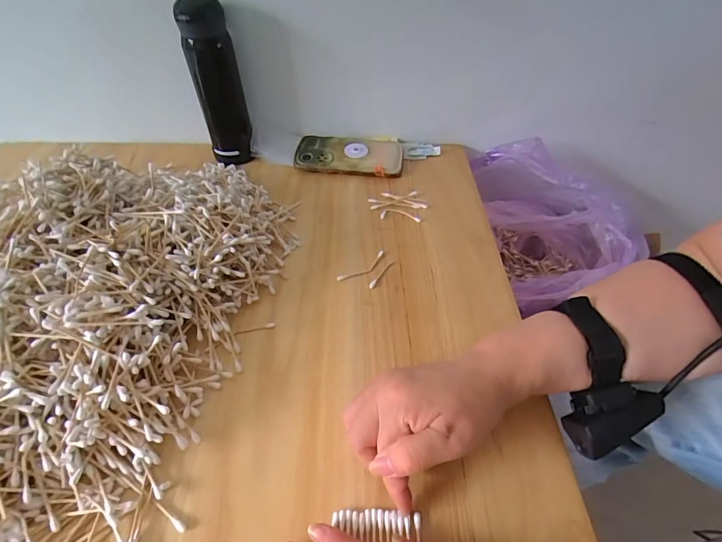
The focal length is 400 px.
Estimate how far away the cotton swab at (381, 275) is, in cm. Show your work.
Opposite edges: (392, 261), (369, 289)
True size ~ 4.1 cm
Size in pixels = sqrt((392 - 369)**2 + (289 - 261)**2) = 36 px
Distance = focal length * true size / size in pixels = 400 * 4.1 / 36 = 45.6 cm
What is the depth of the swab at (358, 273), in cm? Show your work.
Opposite edges: (336, 280), (384, 252)
True size ~ 6.5 cm
Size in pixels = sqrt((384 - 336)**2 + (280 - 252)**2) = 56 px
Distance = focal length * true size / size in pixels = 400 * 6.5 / 56 = 46.4 cm
